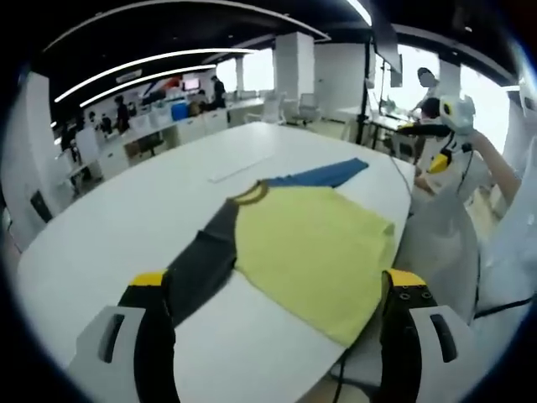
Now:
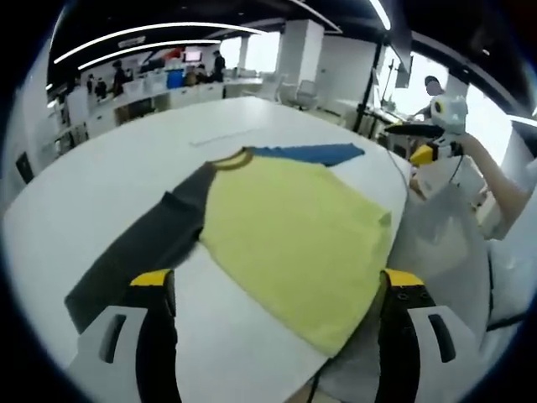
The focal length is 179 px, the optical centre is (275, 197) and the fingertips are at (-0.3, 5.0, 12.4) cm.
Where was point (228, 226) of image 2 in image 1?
[257, 254]
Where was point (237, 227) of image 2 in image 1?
[264, 253]
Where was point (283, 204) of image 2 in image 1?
[300, 229]
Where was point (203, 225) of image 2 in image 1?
[236, 255]
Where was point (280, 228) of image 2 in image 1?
[300, 250]
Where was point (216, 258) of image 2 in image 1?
[252, 280]
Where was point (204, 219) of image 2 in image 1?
[236, 250]
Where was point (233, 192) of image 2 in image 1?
[257, 224]
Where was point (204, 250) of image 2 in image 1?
[240, 275]
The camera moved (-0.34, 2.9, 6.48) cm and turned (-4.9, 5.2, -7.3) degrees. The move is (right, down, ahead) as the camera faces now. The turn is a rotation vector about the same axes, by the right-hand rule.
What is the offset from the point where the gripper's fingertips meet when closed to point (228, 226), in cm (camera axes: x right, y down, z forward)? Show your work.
Same point in image 1: (257, 254)
Lens distortion: small
With the camera's turn undone = (257, 254) rotated by (4.9, -5.2, 7.3) degrees = (235, 235)
Disparity in y = 235 - 226 = 9 px, too small to triangulate
Depth ≈ 27.7 cm
Right of the camera ≈ -7.6 cm
Down from the camera ≈ 4.6 cm
Offset = (right, down, depth) - fingertips = (-7.6, 4.6, 27.7) - (-0.3, 5.0, 12.4) = (-7.3, -0.4, 15.3) cm
If I closed now, would that point be between the fingertips? no
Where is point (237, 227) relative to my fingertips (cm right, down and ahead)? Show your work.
Same point in image 1: (264, 253)
Lens distortion: small
With the camera's turn undone = (264, 253) rotated by (4.9, -5.2, 7.3) degrees = (242, 234)
Disparity in y = 234 - 227 = 7 px, too small to triangulate
Depth ≈ 28.0 cm
Right of the camera ≈ -6.3 cm
Down from the camera ≈ 4.8 cm
Offset = (right, down, depth) - fingertips = (-6.3, 4.8, 28.0) - (-0.3, 5.0, 12.4) = (-6.0, -0.2, 15.6) cm
If I closed now, would that point be between the fingertips? no
